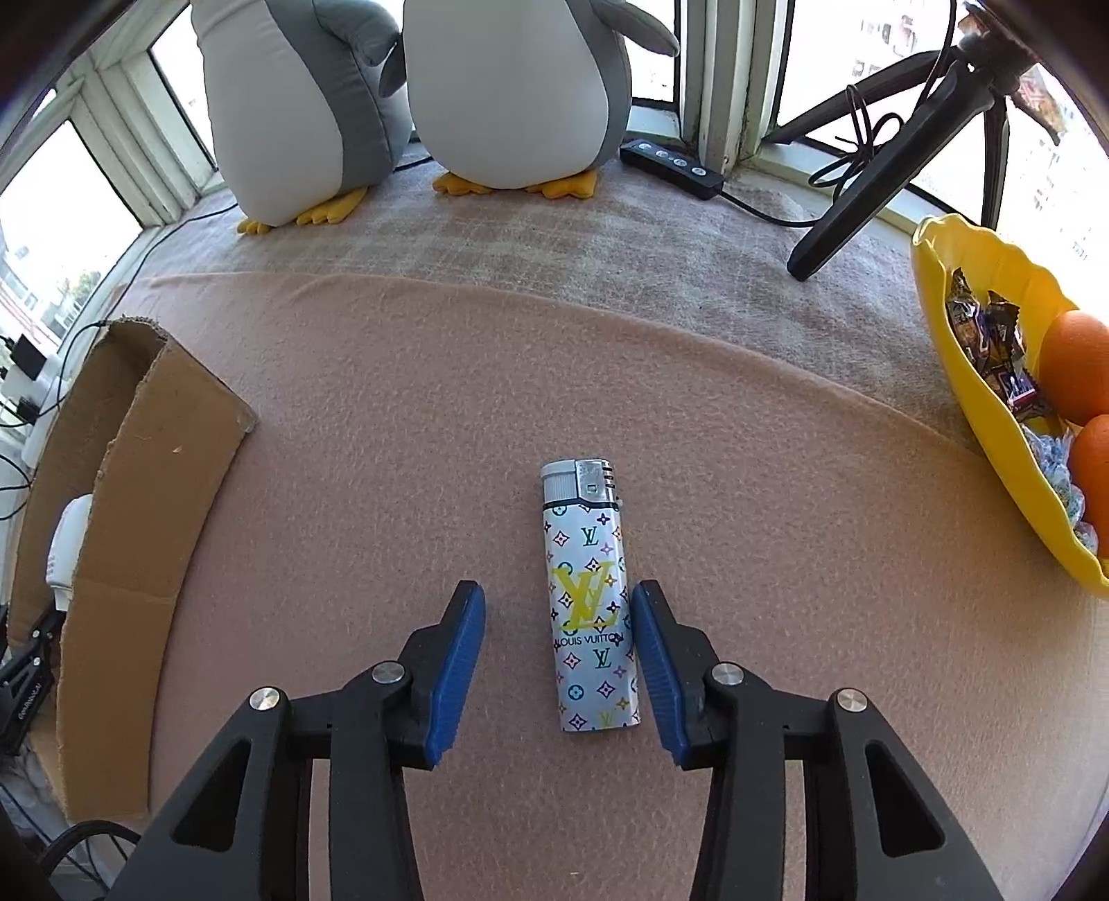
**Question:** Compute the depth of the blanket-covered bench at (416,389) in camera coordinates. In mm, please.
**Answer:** roughly 162 millimeters

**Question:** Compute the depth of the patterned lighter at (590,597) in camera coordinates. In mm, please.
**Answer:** roughly 114 millimeters

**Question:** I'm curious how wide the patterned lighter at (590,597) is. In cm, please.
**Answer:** roughly 2.3 centimeters

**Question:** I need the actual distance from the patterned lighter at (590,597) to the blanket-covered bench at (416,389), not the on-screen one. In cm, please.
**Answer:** roughly 10.6 centimeters

